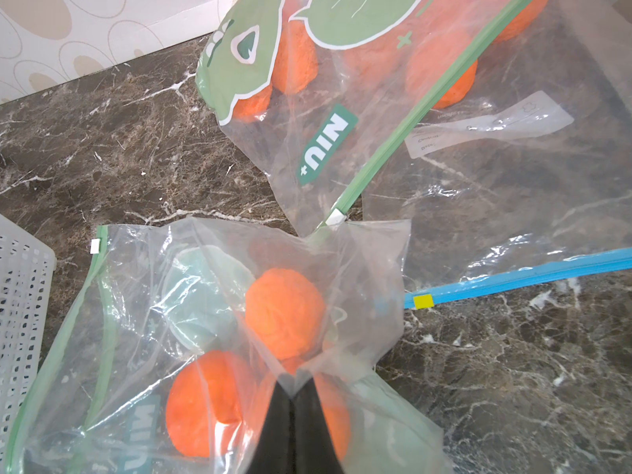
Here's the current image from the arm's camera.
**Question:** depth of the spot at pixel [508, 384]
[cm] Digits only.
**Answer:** 22.2

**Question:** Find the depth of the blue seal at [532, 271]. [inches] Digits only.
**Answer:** 9.6

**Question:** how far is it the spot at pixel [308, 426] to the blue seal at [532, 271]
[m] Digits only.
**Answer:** 0.255

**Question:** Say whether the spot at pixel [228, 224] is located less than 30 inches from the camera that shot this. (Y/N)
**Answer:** Y

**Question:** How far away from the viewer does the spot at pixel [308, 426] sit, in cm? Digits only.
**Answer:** 6.9

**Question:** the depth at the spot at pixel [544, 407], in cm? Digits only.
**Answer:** 21.5

